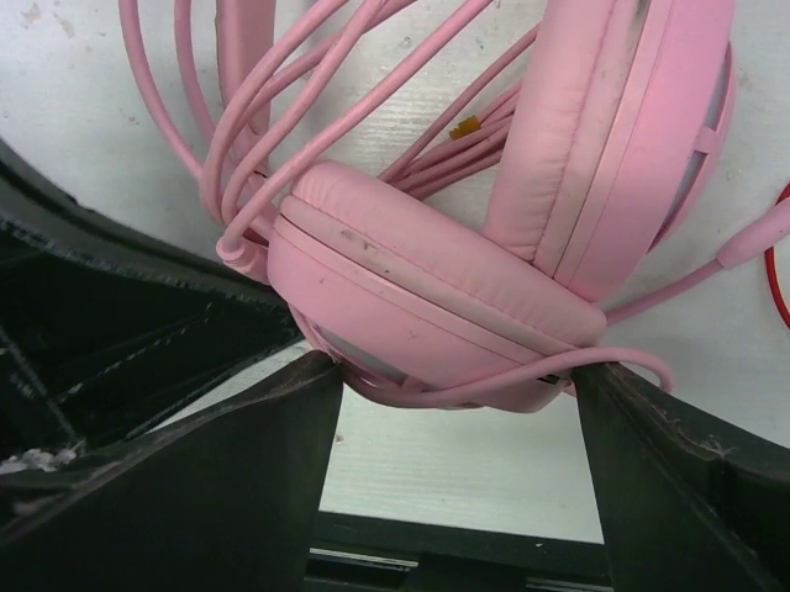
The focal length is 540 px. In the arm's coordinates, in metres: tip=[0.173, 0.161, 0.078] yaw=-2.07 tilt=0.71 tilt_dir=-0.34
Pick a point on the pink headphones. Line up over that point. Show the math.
Pink headphones: at (458, 320)
Spot straight below the gripper: (456, 360)
Gap right in the picture ≈ 0.004 m
Gap up in the picture ≈ 0.018 m
Picture right, in the arm's axes = (cos(yaw), sin(yaw)) = (cos(-2.07), sin(-2.07)) = (-0.479, -0.878)
Picture up, in the arm's axes = (-sin(yaw), cos(yaw)) = (0.878, -0.479)
Move = gap right · picture right + gap up · picture up = 0.004 · (-0.479, -0.878) + 0.018 · (0.878, -0.479) = (0.014, -0.012) m
Target = tip + move = (0.173, 0.161) + (0.014, -0.012) = (0.187, 0.149) m
Length of the move = √(0.014² + (-0.012)²) = 0.018 m
Already lined up (within 0.02 m)? 0.018 < 0.02, so yes
